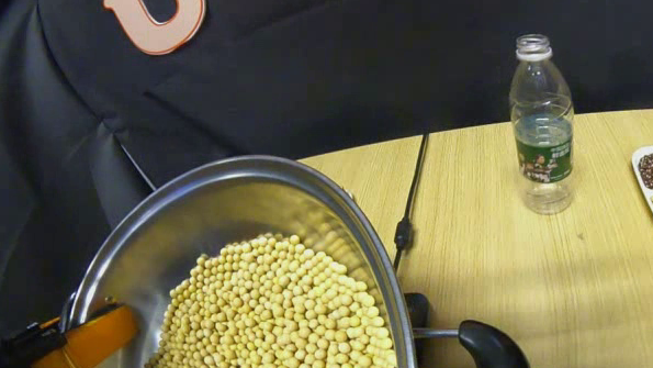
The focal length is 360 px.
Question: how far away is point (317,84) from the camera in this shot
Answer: About 0.596 metres from the camera.

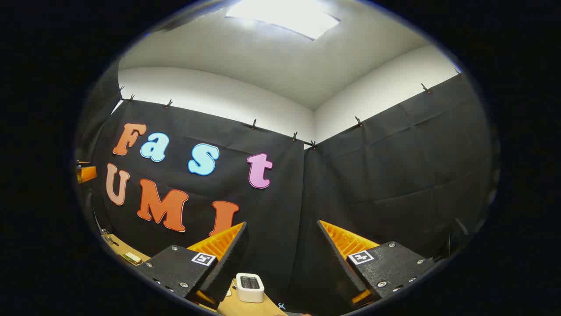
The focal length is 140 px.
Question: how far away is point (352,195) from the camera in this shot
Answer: About 0.678 metres from the camera.

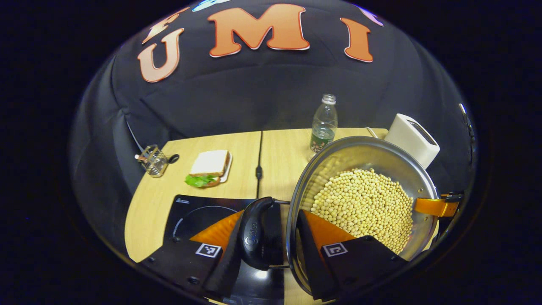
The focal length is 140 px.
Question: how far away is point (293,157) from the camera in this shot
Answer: About 0.425 metres from the camera.

